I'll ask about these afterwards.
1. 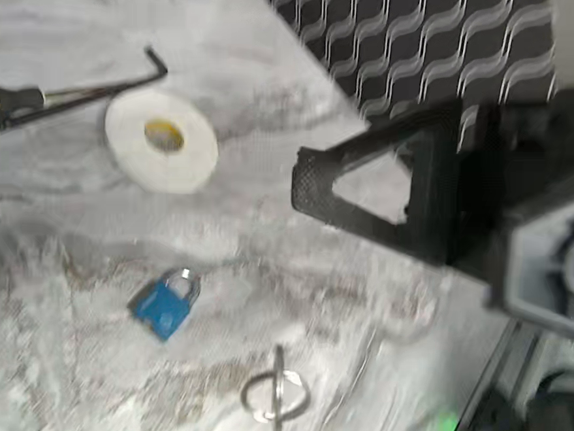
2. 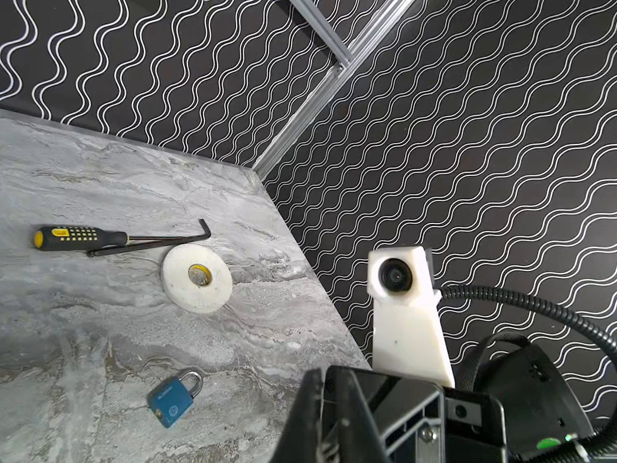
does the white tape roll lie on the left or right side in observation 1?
Left.
